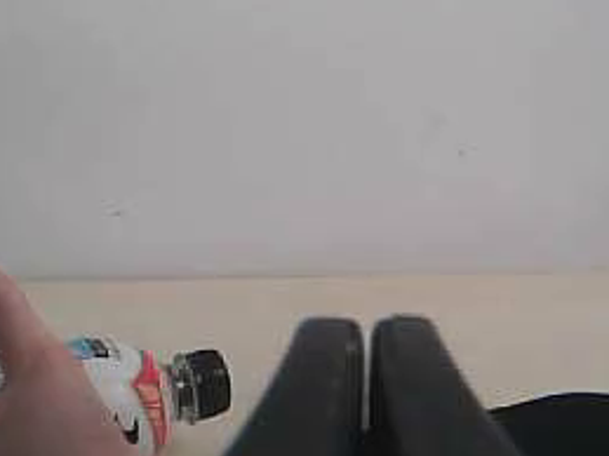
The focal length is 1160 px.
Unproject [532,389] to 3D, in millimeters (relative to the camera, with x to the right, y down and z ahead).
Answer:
(117, 81, 603)

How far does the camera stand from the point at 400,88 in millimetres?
678

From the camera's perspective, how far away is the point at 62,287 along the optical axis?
28.39 inches

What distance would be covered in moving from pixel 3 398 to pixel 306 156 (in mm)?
359

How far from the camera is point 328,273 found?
731 millimetres

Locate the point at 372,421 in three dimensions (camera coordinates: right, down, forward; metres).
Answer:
(0.006, 0.017, 0.103)

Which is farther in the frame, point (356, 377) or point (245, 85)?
point (245, 85)

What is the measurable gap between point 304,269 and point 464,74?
15.9 cm

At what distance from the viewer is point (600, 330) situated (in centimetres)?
65.9

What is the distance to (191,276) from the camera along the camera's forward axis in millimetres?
732

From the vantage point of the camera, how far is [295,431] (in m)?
0.094

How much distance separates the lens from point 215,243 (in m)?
0.721

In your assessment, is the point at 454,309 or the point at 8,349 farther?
the point at 454,309

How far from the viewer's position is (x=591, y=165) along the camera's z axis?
701mm

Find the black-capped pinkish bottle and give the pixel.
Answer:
(118, 389)

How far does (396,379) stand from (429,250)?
626 mm

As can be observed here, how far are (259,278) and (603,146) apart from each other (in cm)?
22.5
